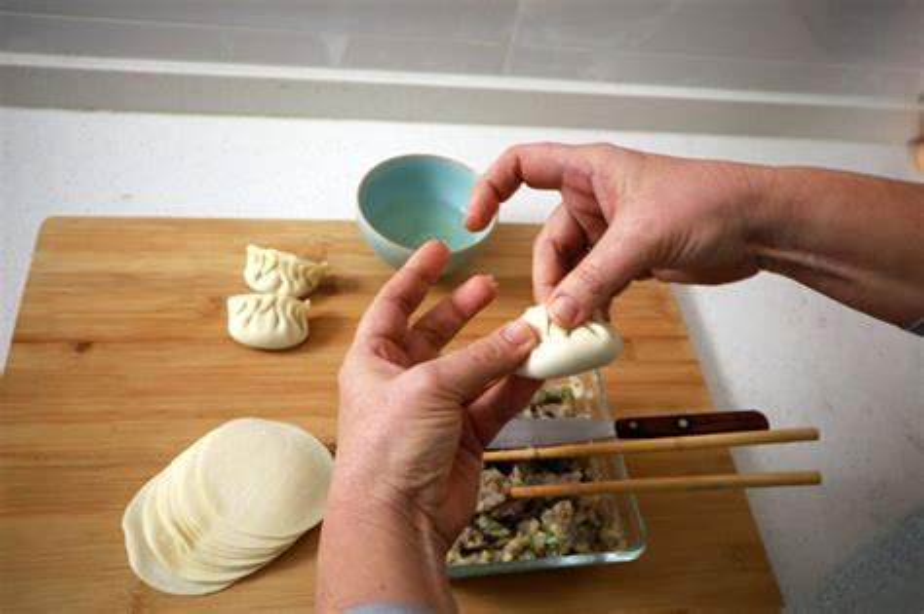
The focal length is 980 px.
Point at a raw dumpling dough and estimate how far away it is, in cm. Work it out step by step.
Pixel: (227, 505)
Edges: (131, 566), (322, 445)
Size in pixels = √((322 - 131)² + (566 - 445)²) = 226 px
Physical size ≈ 14.9 cm
Distance from the camera = focal length × physical size / size in pixels = 980 × 14.9 / 226 = 64.6 cm
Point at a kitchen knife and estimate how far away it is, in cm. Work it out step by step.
Pixel: (622, 427)
Edges: (488, 445), (765, 420)
Size in pixels = √((765 - 488)² + (445 - 420)²) = 278 px
Physical size ≈ 18.9 cm
Distance from the camera = focal length × physical size / size in pixels = 980 × 18.9 / 278 = 66.6 cm
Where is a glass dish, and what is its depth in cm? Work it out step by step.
Pixel: (615, 503)
Edges: (552, 568), (615, 418)
Size in pixels = √((615 - 552)² + (568 - 418)²) = 163 px
Physical size ≈ 10.9 cm
Distance from the camera = focal length × physical size / size in pixels = 980 × 10.9 / 163 = 65.5 cm
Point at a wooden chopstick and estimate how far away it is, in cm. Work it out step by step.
Pixel: (657, 445)
Edges: (482, 457), (817, 433)
Size in pixels = √((817 - 482)² + (457 - 433)²) = 336 px
Physical size ≈ 22.2 cm
Distance from the camera = focal length × physical size / size in pixels = 980 × 22.2 / 336 = 64.8 cm
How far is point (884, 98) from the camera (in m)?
1.024
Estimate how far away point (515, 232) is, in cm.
84.0
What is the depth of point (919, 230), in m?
0.575
